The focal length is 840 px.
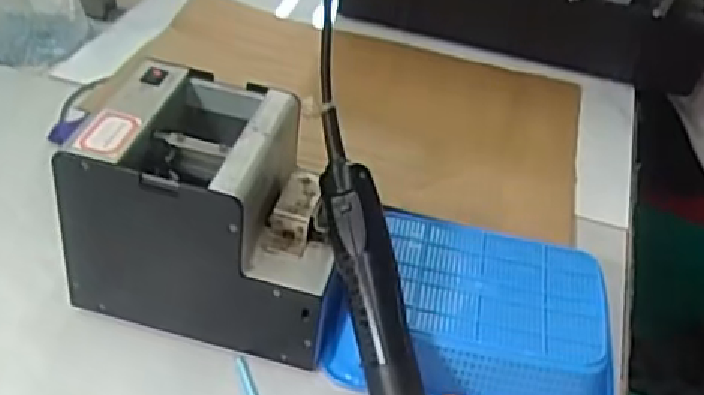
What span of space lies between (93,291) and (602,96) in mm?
619

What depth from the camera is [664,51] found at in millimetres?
913

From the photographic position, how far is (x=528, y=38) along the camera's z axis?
94.5 cm

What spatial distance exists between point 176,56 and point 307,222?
0.432 meters

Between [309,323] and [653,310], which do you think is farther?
[653,310]

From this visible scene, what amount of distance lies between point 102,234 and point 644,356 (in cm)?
95.1

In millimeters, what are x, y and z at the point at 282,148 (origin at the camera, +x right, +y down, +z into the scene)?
(-48, -33, 577)

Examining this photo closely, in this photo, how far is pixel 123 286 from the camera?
0.585 meters

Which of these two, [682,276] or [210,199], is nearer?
[210,199]

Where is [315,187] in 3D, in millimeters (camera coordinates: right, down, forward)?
(-25, -7, 578)

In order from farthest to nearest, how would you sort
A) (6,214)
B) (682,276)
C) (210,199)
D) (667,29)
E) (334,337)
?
1. (682,276)
2. (667,29)
3. (6,214)
4. (334,337)
5. (210,199)

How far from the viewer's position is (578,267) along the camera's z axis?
2.052ft

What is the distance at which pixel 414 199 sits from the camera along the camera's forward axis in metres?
0.748

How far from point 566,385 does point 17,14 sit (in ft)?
2.325

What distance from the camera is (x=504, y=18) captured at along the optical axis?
0.943 m

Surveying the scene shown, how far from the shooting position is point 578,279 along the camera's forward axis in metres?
0.616

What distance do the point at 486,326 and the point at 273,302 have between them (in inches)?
5.72

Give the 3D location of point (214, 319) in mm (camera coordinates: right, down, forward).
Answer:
(-95, 85, 581)

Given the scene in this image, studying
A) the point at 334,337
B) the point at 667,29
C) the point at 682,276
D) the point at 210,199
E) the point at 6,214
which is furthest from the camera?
the point at 682,276

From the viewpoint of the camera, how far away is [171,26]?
3.056ft

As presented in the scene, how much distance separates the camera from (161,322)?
598 millimetres

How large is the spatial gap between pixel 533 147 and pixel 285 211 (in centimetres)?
35.1

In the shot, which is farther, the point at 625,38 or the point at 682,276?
the point at 682,276
